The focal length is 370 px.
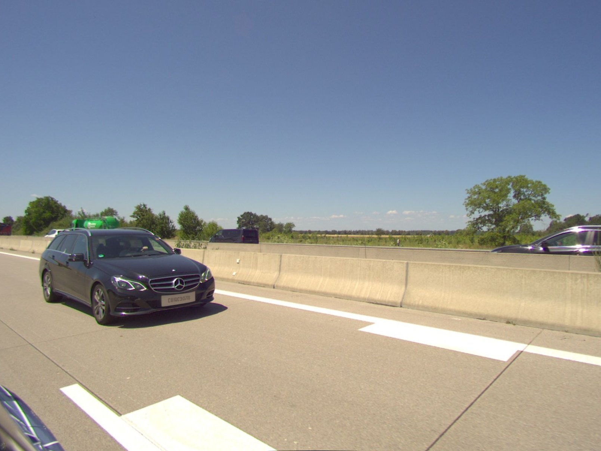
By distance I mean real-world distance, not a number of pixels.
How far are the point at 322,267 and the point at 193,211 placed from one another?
52.1 meters

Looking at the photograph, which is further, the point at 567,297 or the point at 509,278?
the point at 509,278

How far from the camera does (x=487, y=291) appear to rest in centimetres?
597

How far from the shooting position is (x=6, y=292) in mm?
9433

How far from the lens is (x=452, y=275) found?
21.0 feet

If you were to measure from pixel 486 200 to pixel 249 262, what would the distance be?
52.0 m

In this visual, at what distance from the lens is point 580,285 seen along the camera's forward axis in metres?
5.14

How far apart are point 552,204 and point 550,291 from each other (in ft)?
184

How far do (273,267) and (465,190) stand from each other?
54.3 metres

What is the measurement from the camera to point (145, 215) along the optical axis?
257 feet

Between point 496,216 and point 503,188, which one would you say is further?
point 496,216

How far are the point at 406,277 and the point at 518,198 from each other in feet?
185

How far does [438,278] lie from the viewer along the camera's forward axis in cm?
658

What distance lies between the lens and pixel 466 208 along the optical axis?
5813 centimetres

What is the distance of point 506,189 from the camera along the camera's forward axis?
53224 millimetres

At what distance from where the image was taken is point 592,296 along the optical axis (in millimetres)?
5041

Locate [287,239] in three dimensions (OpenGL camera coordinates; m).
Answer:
(-1.45, -1.48, -41.22)

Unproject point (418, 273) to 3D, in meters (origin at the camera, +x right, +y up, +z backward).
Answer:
(2.20, -0.87, -6.88)

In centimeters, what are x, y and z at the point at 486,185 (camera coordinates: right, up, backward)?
(2829, 586, -5551)

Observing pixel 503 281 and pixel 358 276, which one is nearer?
pixel 503 281

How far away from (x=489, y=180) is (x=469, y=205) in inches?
198

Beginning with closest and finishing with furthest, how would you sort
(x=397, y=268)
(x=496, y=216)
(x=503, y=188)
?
(x=397, y=268), (x=503, y=188), (x=496, y=216)

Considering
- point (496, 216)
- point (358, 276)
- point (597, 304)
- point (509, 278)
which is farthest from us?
point (496, 216)
